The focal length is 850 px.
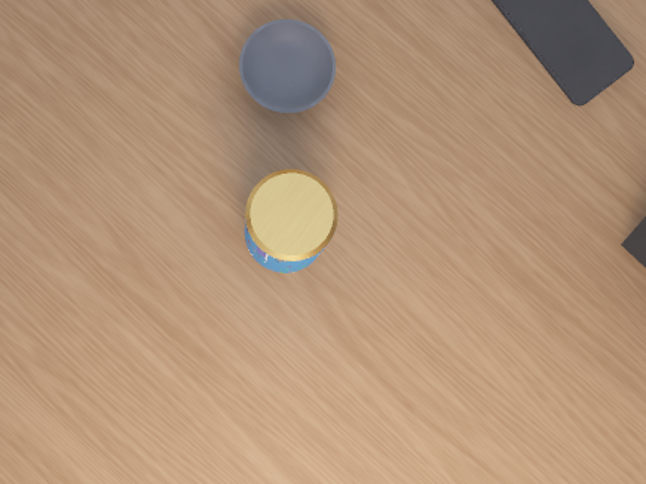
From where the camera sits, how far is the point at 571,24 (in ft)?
2.70

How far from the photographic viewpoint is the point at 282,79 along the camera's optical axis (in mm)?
793

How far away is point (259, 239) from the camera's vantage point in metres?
0.67

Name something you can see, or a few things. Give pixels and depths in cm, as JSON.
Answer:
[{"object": "bowl", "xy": [287, 66], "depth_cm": 79.5}, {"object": "phone", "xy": [557, 24], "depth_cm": 82.1}]

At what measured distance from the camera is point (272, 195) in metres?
0.67

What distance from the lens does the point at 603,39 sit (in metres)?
0.82

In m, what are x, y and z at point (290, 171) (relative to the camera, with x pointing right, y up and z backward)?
(-0.026, 0.056, -0.676)

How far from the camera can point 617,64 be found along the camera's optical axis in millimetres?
822

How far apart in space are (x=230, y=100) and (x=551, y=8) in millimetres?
319

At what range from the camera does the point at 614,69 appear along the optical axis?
82.1 centimetres

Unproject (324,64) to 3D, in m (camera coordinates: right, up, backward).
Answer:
(0.001, 0.165, -0.791)

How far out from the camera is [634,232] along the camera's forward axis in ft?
2.62
